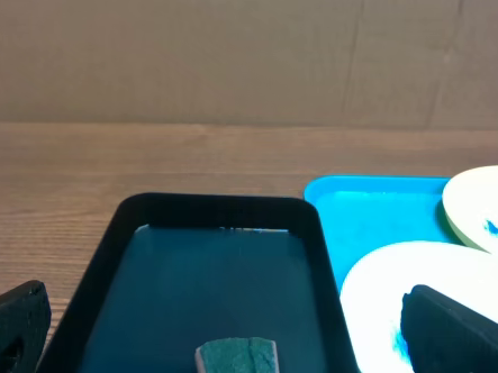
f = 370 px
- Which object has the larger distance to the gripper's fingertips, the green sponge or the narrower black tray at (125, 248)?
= narrower black tray
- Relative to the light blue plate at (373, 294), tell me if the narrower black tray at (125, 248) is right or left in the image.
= left
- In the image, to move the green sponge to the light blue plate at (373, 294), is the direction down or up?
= up
